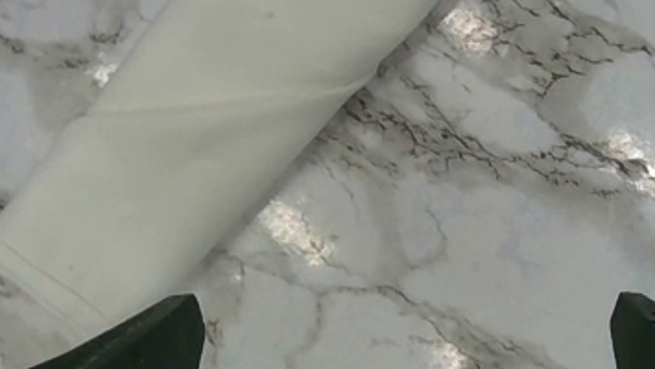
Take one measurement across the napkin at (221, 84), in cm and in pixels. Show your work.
Physical span ≈ 8.5 cm
Endpoints: (150, 27), (301, 148)
Apparent span = sqrt((301 - 150)^2 + (148 - 27)^2) = 193 px
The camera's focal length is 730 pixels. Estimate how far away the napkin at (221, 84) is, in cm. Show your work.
Depth = focal length * physical span / apparent span = 730 * 8.5 / 193 = 32.2 cm
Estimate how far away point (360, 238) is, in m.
0.34
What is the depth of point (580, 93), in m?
0.32
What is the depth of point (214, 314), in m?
0.35
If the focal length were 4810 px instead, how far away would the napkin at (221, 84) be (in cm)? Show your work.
Depth = focal length * physical span / apparent span = 4810 * 8.5 / 193 = 211.8 cm
